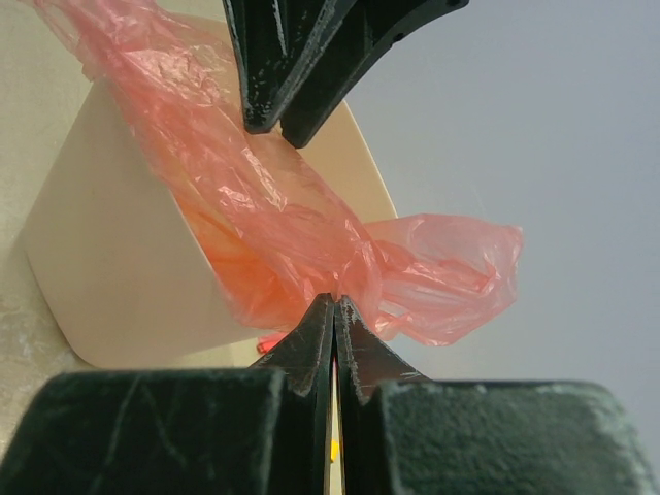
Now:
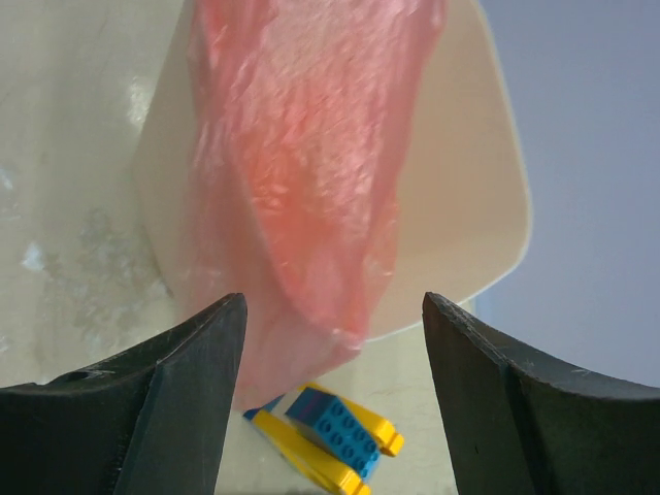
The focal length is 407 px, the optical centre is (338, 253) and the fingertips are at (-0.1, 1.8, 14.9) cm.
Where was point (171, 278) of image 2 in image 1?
[81, 344]
